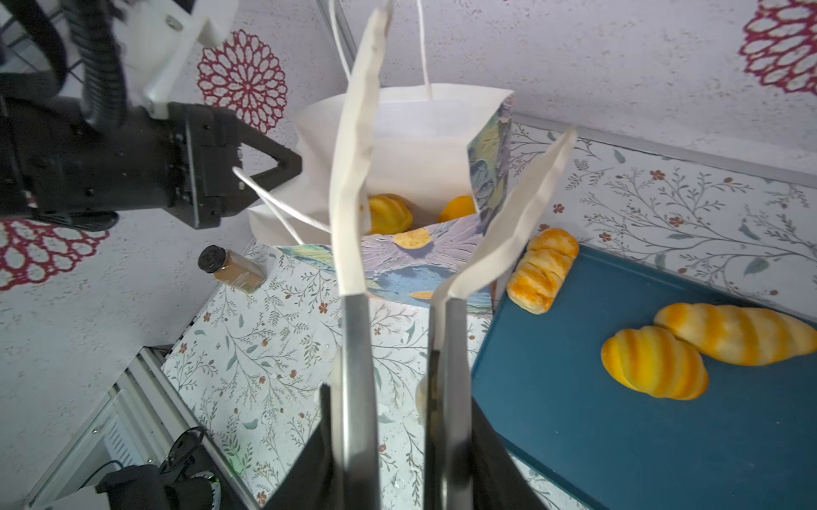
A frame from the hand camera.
Compared with the jaws, is the bag at (429, 135) on the left or the right? Tell me briefly. Answer: That's right.
State the up/down offset of the bag at (429, 135) from the gripper's pointing line in the gripper's own frame. Tell me briefly. Answer: That's 5.4cm up, gripper frame.
how much further forward from fingertips to the loaf at (537, 279)
Tell me briefly. Answer: Roughly 24.5cm.
Which side would I find the tray at (721, 450) on relative to my fingers, left or right? Tell me briefly. Answer: Right.
Give the along-axis distance from the fingertip plane to the croissant at (727, 338). Tell me briefly. Answer: About 16.2cm along the axis.
From the gripper's perspective, how far above or below its aim is the tray at (721, 450)? Tell me briefly. Answer: That's 21.4cm down, gripper frame.
If the gripper moves 15cm in the direction it points, is it still short of the bag at (429, 135), or not? Return a boolean. Answer: True
